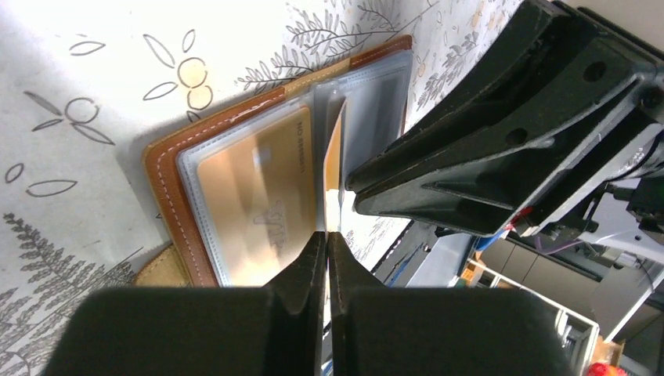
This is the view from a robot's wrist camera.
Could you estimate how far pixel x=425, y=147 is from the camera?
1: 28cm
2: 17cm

2

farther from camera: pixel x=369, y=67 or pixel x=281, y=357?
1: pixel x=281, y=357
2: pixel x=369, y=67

2

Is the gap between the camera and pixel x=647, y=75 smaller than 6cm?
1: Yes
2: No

2

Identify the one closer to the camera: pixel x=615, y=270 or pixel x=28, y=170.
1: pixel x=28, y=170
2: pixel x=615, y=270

1

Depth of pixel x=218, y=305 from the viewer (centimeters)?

3cm.

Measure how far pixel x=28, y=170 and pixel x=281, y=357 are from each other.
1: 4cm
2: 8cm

2

